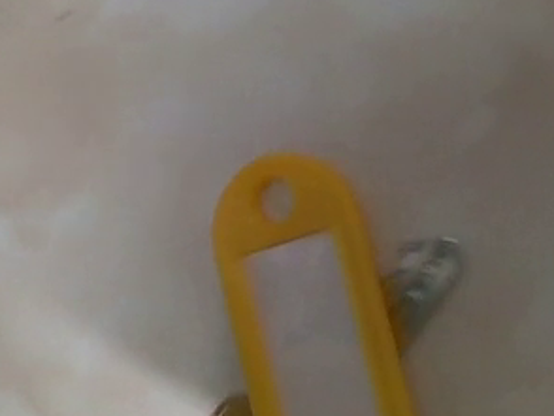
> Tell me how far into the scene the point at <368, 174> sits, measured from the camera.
Close to 97 millimetres.
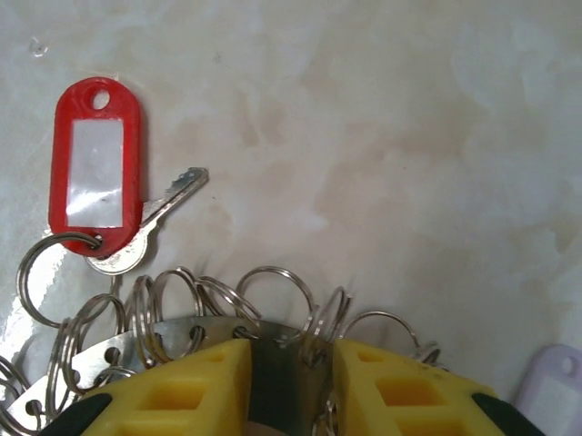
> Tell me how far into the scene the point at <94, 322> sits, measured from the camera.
Close to 96 millimetres.
